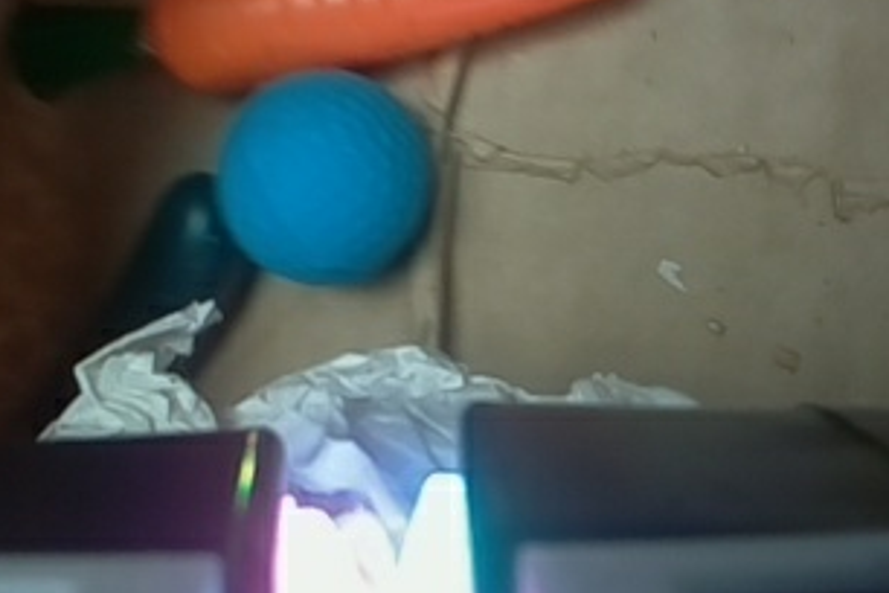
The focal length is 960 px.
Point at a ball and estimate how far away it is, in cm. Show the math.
Location: (326, 178)
Edges: (216, 180), (437, 180)
Apparent size = 437 - 216 = 221 px
Real size ≈ 4.0 cm
Distance = focal length × real size / apparent size = 960 × 4.0 / 221 = 17.4 cm
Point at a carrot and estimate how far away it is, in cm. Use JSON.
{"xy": [393, 7], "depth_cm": 17.6}
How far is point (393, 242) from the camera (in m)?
0.173
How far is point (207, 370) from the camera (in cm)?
21.4
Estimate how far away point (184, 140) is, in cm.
21.1
